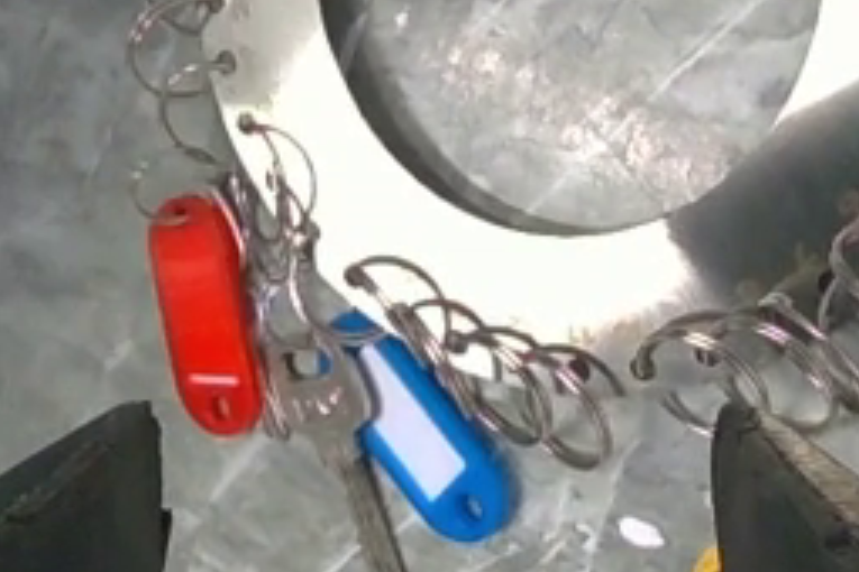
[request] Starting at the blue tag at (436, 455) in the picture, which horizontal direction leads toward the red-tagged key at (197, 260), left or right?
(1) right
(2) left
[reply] 2
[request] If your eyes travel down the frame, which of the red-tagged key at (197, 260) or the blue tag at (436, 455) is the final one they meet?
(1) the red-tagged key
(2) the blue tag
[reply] 2
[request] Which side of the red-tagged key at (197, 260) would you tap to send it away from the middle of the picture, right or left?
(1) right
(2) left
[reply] 1
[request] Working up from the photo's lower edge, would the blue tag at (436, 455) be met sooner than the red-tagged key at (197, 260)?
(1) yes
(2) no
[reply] 1
